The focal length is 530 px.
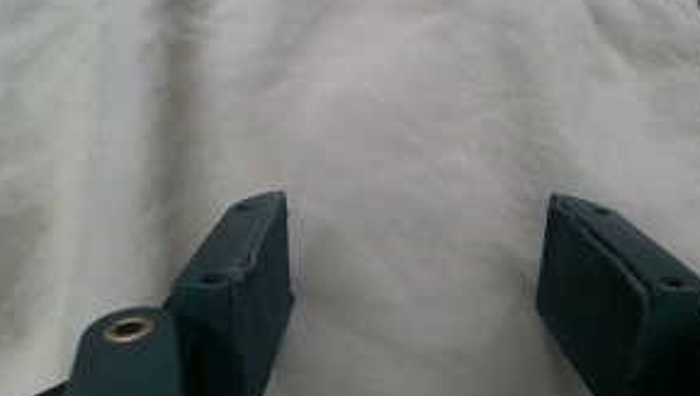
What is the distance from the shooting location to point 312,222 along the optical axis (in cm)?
13.3

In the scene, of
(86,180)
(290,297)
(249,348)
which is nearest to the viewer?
(249,348)

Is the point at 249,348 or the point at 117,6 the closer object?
the point at 249,348

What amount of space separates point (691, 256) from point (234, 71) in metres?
0.138

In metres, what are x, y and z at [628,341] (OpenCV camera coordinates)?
(0.040, 0.021, 0.073)

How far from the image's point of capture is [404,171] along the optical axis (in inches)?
5.64

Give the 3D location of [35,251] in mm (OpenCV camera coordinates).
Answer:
(-79, 14, 135)

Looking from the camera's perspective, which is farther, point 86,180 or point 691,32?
point 691,32

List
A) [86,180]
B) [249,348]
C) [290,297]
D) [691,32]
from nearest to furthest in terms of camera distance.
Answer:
[249,348] → [290,297] → [86,180] → [691,32]

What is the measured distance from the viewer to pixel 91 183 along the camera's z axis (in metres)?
0.142

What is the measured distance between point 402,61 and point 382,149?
35mm

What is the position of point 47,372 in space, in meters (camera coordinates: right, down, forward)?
(-0.065, 0.038, 0.114)

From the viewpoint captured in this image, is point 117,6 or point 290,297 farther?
point 117,6

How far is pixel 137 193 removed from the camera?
0.138 meters

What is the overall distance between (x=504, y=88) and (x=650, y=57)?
0.055 meters

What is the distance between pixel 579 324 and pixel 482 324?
0.093 feet

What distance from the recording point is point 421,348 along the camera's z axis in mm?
111

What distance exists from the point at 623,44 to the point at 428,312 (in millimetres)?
123

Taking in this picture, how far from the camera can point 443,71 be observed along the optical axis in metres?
0.164

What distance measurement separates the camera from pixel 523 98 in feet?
0.519

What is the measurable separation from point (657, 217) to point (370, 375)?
0.085m

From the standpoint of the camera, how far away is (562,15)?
0.582 ft

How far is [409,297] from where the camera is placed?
120mm
